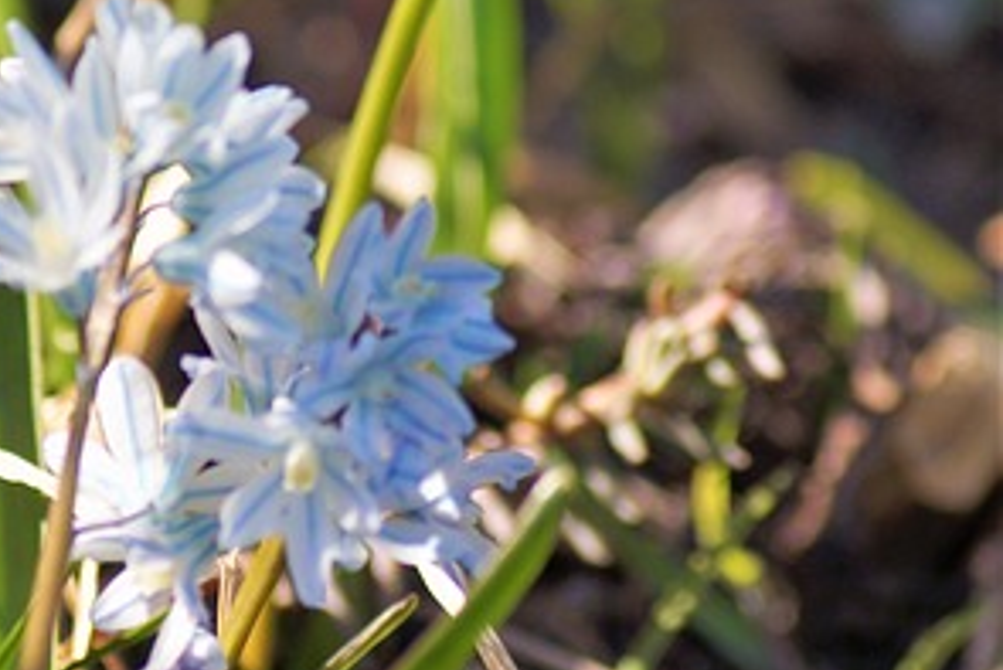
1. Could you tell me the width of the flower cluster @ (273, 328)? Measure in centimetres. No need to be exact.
3
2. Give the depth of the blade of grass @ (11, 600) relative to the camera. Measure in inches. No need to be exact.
13
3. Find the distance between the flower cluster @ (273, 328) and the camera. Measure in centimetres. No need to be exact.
30
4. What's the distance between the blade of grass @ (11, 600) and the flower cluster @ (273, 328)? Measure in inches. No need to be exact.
2
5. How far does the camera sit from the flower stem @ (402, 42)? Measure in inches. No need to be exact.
13
